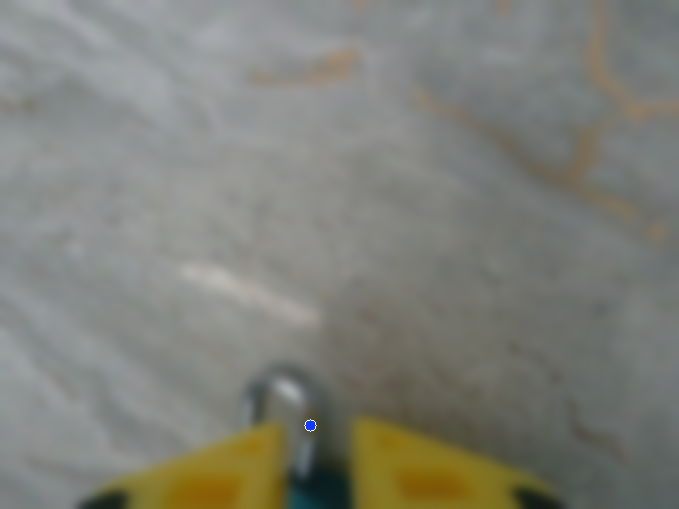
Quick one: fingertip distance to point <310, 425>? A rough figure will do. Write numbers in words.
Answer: One centimetre.
